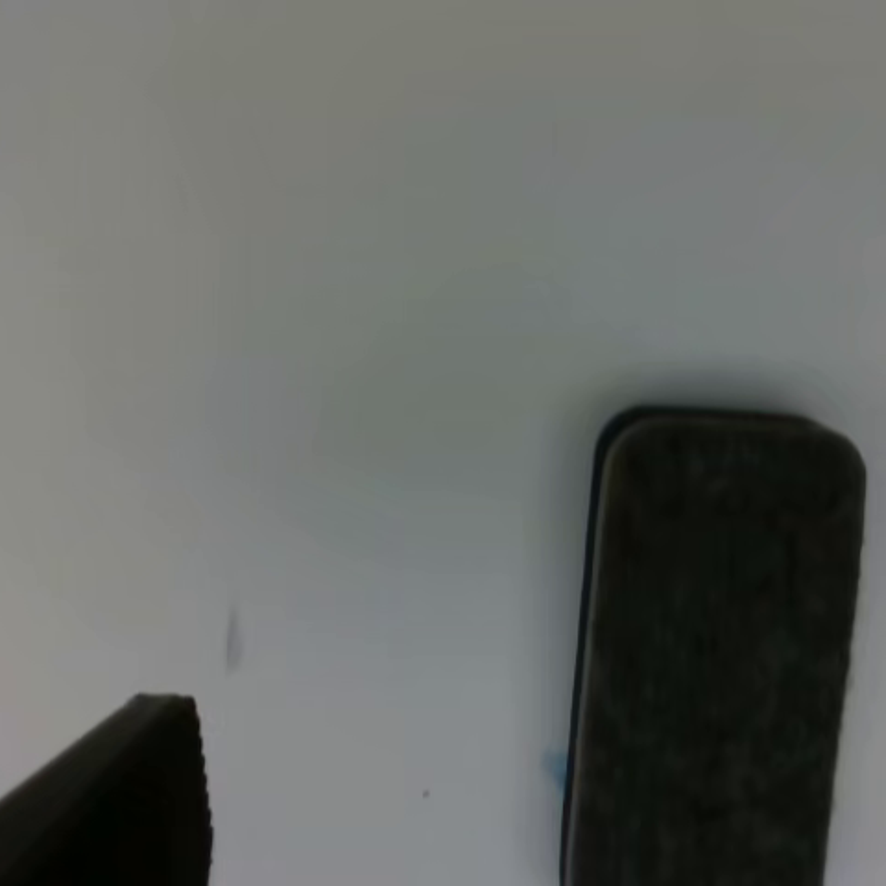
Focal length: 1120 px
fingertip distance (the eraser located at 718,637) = 9 centimeters.
